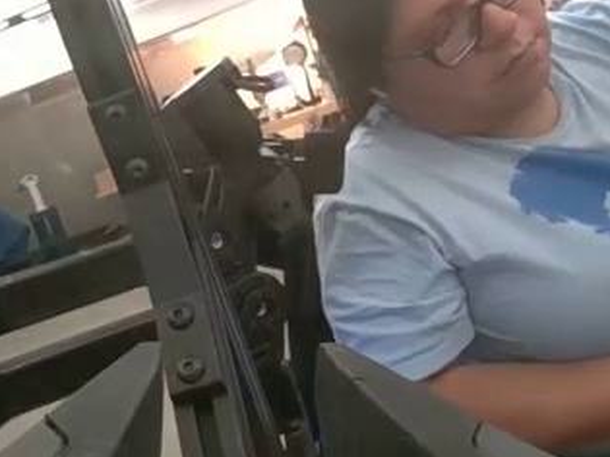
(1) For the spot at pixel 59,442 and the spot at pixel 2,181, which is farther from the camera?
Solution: the spot at pixel 2,181
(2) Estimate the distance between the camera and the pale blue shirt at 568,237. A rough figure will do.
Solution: 0.6 m
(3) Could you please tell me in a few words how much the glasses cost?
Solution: The photo can't show that.
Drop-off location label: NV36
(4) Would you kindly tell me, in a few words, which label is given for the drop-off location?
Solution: The label is NV36.
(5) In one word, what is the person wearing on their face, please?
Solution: Glasses
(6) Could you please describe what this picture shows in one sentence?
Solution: A tilted view shows a person with glasses and a light blue T-shirt beside a black metal frame and dark mechanical equipment, with a cluttered, brightly lit area behind.
